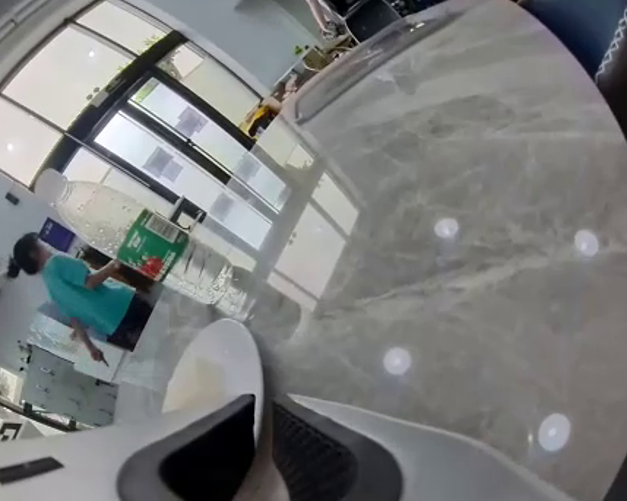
How do the spot at 405,224 and the spot at 331,213 compare, which is closer to the camera?
[a] the spot at 405,224
[b] the spot at 331,213
Answer: a
please estimate depth for the spot at 124,206
[a] 16.4 cm
[b] 11.3 cm
Answer: a
how about the spot at 306,126, is it farther than 16 cm from the camera
[a] No
[b] Yes
Answer: b
